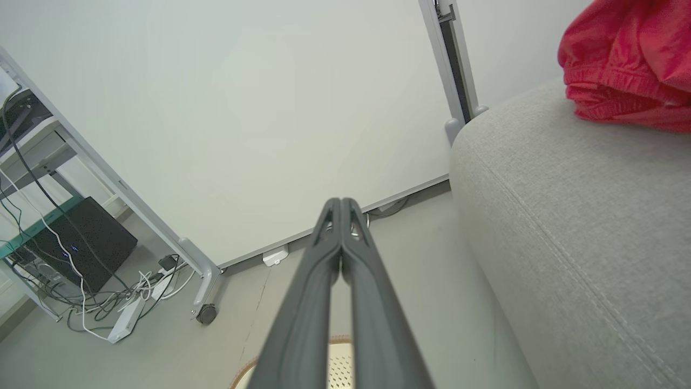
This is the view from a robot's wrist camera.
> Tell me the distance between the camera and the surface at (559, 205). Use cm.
Along the camera's viewing axis, the surface at (559, 205) is 23.7 centimeters out.
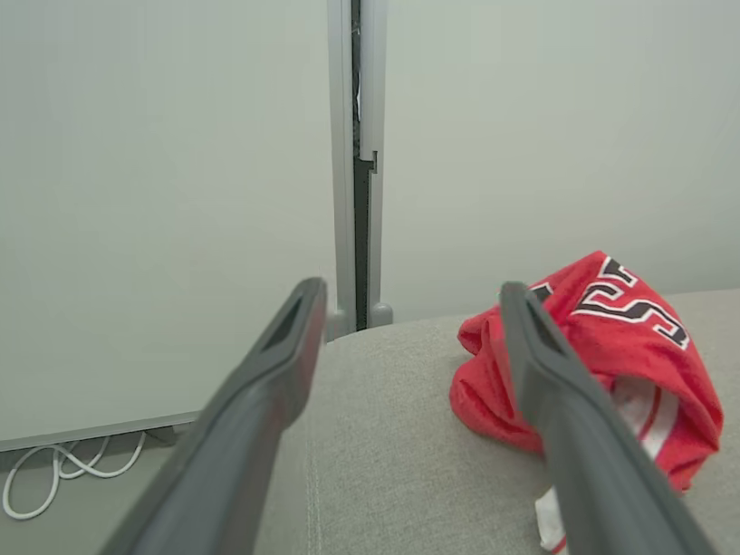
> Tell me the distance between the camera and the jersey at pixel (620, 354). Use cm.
Along the camera's viewing axis, the jersey at pixel (620, 354) is 19.7 centimeters out.
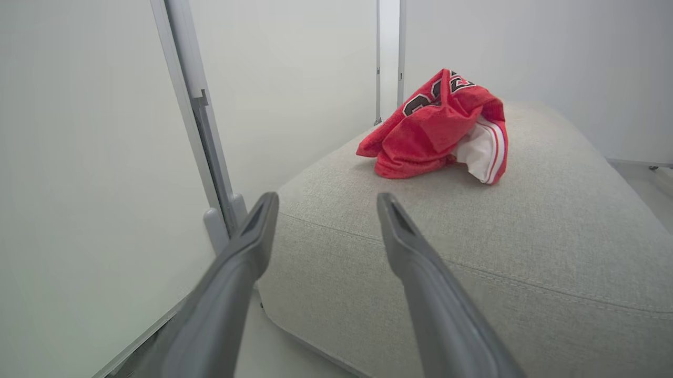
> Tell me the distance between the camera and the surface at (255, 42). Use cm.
Along the camera's viewing axis, the surface at (255, 42) is 64.2 centimeters out.
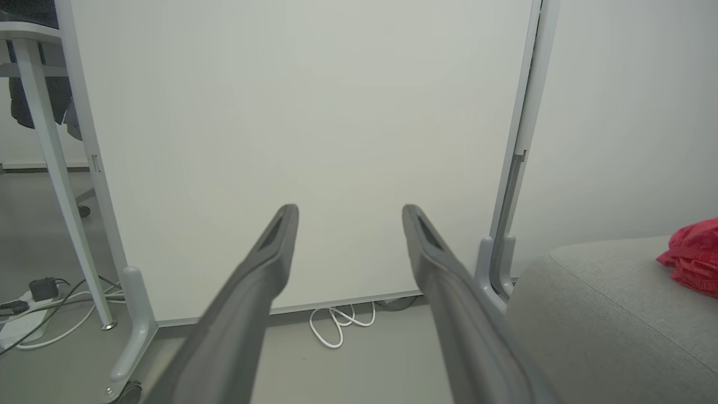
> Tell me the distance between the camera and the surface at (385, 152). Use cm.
Along the camera's viewing axis, the surface at (385, 152) is 67.5 centimeters out.
